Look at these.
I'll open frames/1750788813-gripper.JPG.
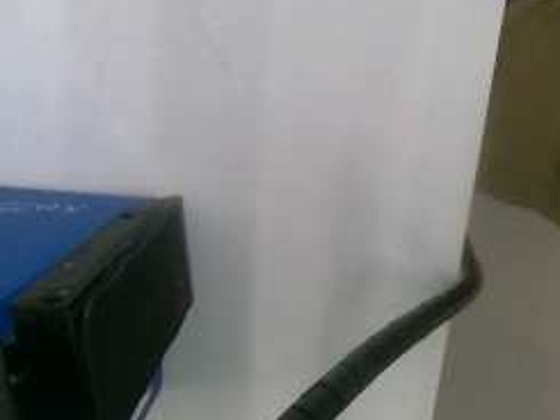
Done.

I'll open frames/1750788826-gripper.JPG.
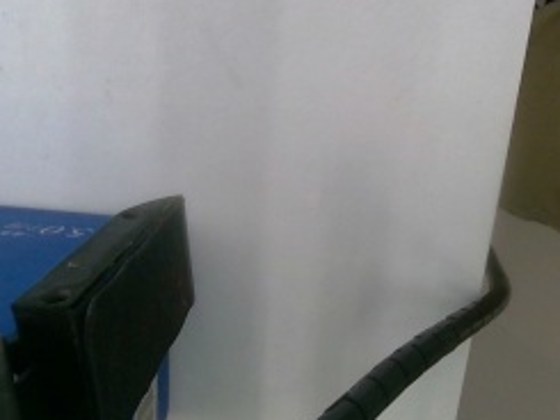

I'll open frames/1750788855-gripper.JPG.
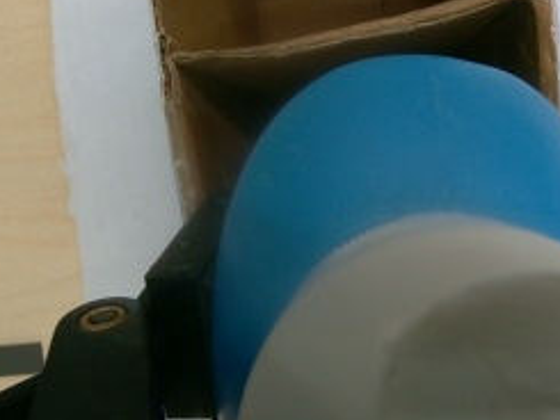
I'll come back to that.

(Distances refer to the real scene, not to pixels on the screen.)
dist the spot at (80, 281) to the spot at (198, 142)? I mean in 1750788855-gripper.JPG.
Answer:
Looks like 9.3in.
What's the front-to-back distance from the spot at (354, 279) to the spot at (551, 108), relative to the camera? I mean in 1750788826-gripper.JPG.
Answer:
About 3.0in further away.
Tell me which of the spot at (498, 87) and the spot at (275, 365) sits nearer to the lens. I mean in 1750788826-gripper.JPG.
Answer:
The spot at (498, 87) is nearer.
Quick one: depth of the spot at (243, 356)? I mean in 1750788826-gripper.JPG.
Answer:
It's roughly 9.1in from the lens.
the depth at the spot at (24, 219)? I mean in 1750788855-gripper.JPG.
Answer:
Roughly 13.7in.
